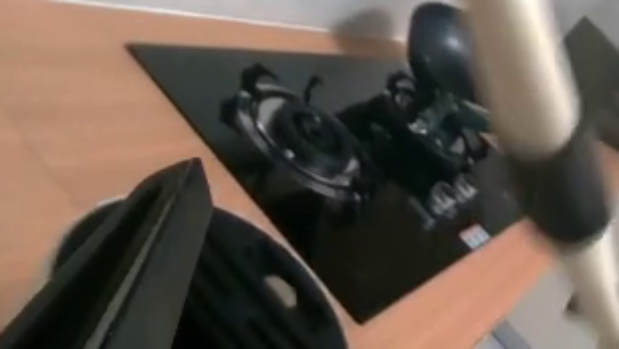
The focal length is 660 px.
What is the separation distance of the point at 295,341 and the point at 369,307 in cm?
32.2

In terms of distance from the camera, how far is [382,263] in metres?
0.684

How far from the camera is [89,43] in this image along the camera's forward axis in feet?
2.166

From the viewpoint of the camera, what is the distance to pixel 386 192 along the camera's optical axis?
0.788 meters

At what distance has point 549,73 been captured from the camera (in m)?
0.116

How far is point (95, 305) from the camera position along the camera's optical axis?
0.310 ft

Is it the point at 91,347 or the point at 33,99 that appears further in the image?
the point at 33,99

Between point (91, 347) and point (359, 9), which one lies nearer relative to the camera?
point (91, 347)

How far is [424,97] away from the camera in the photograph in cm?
103.2

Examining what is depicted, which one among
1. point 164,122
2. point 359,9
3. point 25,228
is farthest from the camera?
point 359,9

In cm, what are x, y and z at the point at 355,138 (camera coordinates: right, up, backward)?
(6.1, 4.5, -81.6)

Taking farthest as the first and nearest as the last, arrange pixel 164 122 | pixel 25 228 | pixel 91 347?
1. pixel 164 122
2. pixel 25 228
3. pixel 91 347

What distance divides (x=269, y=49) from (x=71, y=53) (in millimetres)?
309

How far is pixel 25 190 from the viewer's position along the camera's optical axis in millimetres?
501

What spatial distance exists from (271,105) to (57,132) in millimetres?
249

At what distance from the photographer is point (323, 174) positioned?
719mm

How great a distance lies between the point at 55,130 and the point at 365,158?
0.368 meters

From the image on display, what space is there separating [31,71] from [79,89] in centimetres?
3.9

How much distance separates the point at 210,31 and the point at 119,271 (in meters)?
0.755

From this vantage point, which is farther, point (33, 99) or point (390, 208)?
point (390, 208)

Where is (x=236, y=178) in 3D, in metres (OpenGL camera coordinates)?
(-0.064, -0.004, -0.633)

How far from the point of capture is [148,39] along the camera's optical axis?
72.5 cm

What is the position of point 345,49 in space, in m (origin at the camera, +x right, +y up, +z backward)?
(0.063, 0.201, -1.072)
